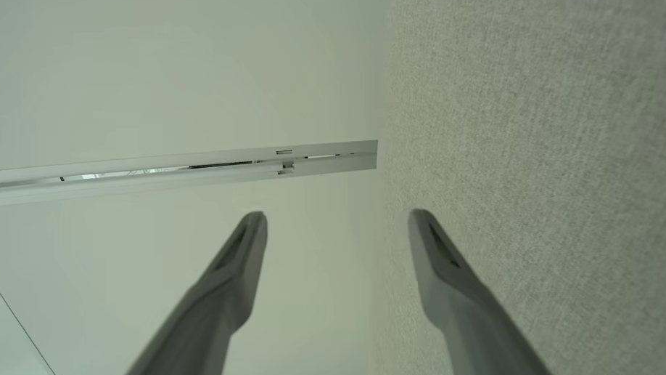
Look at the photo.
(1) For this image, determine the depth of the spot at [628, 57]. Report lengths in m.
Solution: Close to 0.114 m.
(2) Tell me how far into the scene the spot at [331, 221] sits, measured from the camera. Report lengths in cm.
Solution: It's roughly 91.4 cm from the lens.
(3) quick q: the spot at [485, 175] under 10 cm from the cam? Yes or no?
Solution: No
